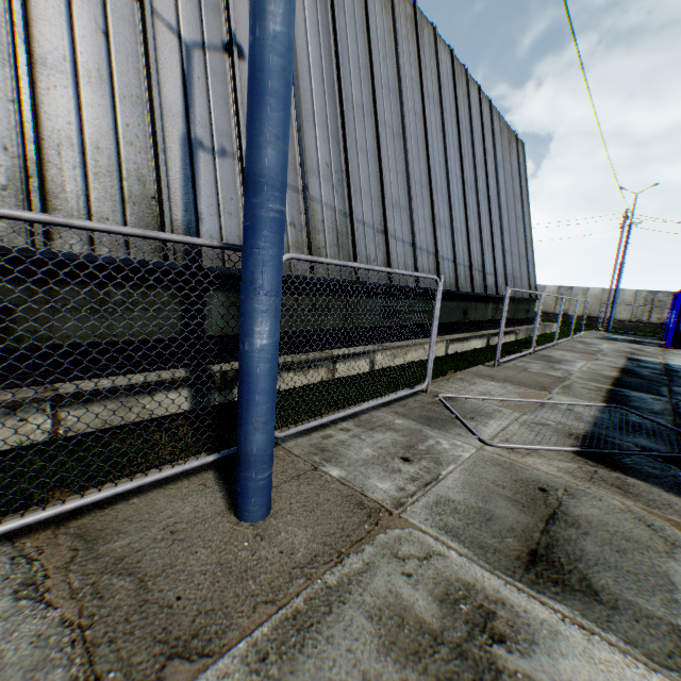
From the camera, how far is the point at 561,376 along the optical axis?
8.95 metres

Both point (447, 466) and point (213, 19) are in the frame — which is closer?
point (447, 466)

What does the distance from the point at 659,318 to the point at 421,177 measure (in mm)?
31613

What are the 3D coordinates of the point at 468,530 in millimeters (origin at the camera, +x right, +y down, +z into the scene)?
(1049, 1554, 2785)

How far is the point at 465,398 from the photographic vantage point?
6344mm

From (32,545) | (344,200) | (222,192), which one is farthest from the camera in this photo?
(344,200)

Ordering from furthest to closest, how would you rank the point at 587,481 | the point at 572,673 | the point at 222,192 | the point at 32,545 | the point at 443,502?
the point at 222,192, the point at 587,481, the point at 443,502, the point at 32,545, the point at 572,673

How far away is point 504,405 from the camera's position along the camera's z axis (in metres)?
6.09

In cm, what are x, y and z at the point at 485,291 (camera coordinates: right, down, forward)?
(621, -212, 1456)

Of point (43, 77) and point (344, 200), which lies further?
point (344, 200)

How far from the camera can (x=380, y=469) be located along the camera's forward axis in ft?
11.8

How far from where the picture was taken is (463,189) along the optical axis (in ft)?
44.3

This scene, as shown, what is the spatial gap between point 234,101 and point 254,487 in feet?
21.3

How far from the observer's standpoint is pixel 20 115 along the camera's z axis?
3.94 metres

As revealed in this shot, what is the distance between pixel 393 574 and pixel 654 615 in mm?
1638

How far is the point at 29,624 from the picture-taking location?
1800mm

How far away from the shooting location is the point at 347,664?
173cm

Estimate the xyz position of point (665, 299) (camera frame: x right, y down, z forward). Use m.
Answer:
(28.12, -3.54, 29.45)

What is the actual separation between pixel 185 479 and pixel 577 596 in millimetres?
3164

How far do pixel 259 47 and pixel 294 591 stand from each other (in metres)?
3.42

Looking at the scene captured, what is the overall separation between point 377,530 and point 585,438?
3891 millimetres

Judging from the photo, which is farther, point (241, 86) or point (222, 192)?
point (241, 86)

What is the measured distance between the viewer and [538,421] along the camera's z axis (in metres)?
5.42
